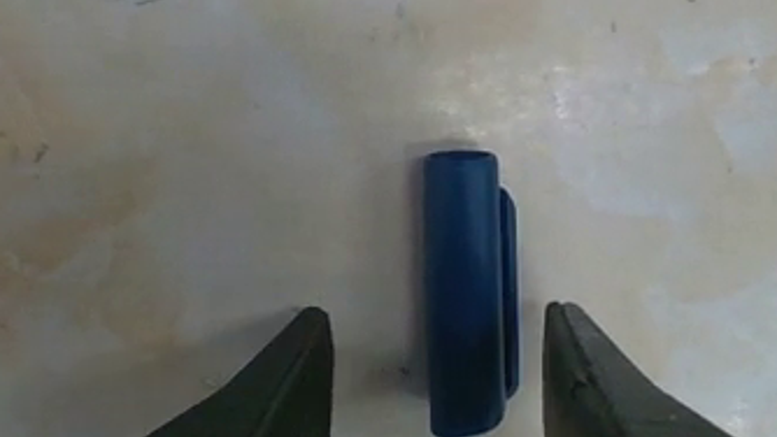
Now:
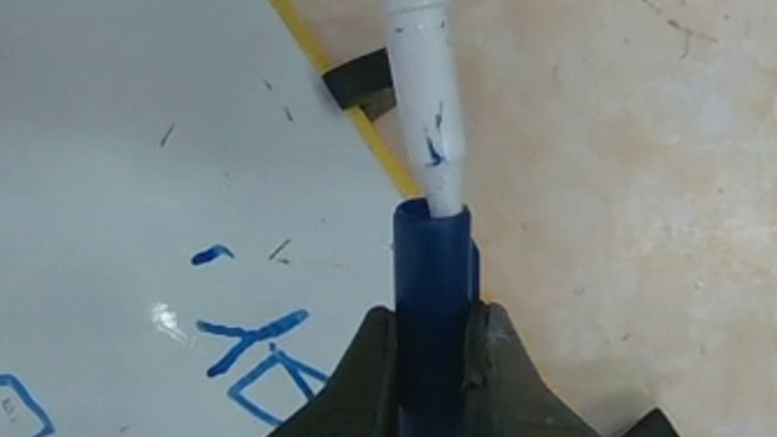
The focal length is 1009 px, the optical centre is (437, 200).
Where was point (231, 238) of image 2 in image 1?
out of view
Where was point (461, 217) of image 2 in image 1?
moved
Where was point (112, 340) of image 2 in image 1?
out of view
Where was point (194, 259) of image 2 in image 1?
out of view
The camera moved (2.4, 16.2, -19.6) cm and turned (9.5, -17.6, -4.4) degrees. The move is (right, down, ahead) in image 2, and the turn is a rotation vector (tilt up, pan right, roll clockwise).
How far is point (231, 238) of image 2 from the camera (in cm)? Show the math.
Same point in image 1: out of view, so can't triangulate
Depth by eye ~ 28.2 cm
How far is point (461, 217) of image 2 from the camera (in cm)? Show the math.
Same point in image 1: it moved, so can't triangulate
Depth by eye ~ 14.1 cm
